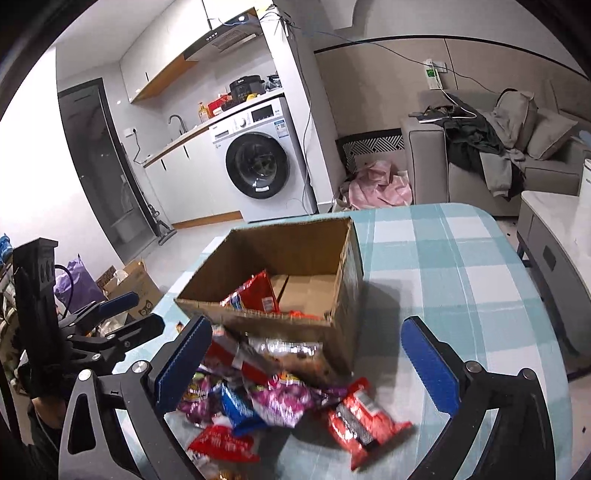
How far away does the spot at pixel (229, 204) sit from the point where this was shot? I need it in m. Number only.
2.289
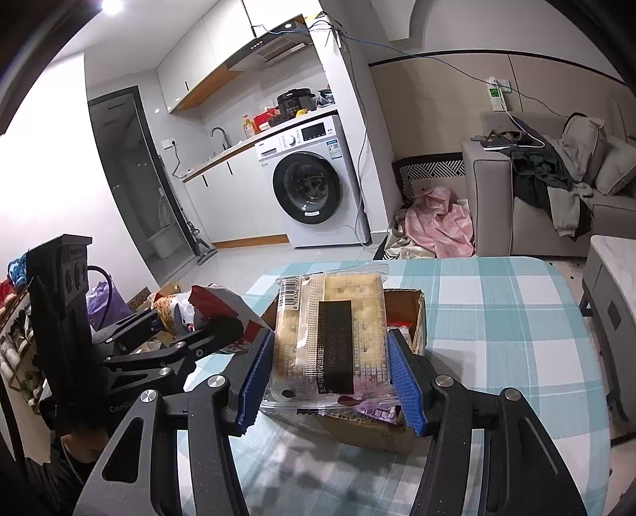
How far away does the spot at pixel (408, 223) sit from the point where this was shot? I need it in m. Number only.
1.752
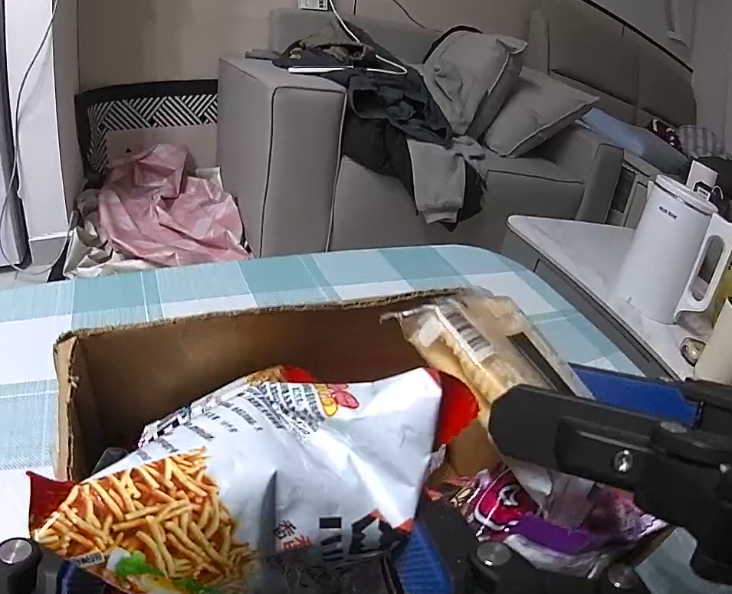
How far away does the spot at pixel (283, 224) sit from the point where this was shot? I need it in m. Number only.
1.575
